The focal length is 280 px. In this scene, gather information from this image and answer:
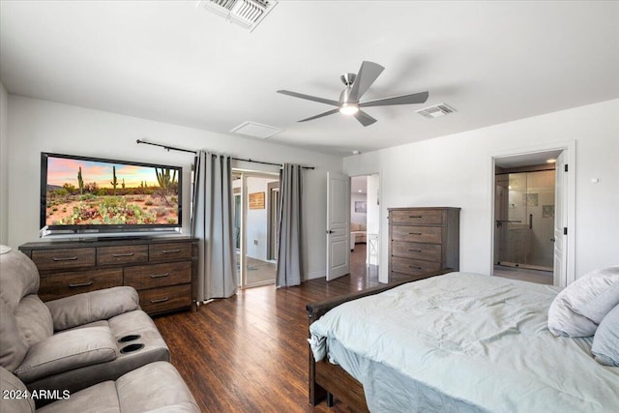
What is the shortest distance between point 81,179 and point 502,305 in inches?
161

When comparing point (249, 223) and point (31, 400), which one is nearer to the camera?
point (31, 400)

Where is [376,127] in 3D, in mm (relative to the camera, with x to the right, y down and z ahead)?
(936, -1105, 3844)

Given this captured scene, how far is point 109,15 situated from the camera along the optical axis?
1.73m

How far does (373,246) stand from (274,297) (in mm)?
3414

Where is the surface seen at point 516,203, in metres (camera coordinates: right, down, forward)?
(4.58, -0.06, 6.09)

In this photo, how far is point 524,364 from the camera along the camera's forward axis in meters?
1.08

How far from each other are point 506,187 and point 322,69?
579 cm

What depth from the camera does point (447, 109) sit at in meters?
3.17

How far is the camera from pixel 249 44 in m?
2.00

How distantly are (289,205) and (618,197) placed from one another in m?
4.08

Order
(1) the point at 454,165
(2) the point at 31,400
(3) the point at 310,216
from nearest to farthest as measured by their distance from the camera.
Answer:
(2) the point at 31,400 → (1) the point at 454,165 → (3) the point at 310,216

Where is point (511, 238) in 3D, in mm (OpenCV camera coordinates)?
(4467, 707, 6113)

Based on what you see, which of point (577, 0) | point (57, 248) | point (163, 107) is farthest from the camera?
point (163, 107)

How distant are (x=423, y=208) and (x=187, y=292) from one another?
3359 mm

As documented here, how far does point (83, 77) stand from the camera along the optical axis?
98.4 inches

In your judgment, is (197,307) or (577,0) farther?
(197,307)

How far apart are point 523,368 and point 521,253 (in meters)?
6.25

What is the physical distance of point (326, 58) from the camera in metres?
2.16

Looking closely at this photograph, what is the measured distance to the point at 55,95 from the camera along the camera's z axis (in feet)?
9.39

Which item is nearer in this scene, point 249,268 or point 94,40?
point 94,40

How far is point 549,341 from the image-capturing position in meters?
1.23

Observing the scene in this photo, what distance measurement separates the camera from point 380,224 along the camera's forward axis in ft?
16.8
